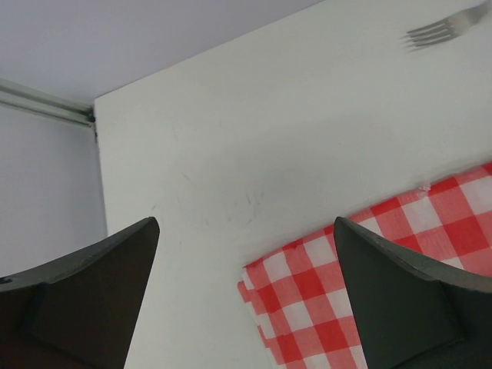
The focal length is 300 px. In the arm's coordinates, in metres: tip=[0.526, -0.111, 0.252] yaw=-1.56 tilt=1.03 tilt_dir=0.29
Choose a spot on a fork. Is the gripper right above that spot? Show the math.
Fork: at (455, 24)
Spot straight below the gripper: (329, 218)
Error right in the image ≈ 0.136 m
Error up in the image ≈ 0.202 m
Image right, in the arm's axes = (cos(yaw), sin(yaw)) = (cos(-1.56), sin(-1.56)) = (0.011, -1.000)
Image up, in the arm's axes = (-sin(yaw), cos(yaw)) = (1.000, 0.011)
Move = error right × image right + error up × image up = 0.136 × (0.011, -1.000) + 0.202 × (1.000, 0.011) = (0.203, -0.134) m
Goal = tip + move = (0.526, -0.111) + (0.203, -0.134) = (0.729, -0.245) m
Length of the move = √(0.203² + (-0.134)²) = 0.243 m
Lined up (within 0.02 m)? 0.243 ≥ 0.02, so no
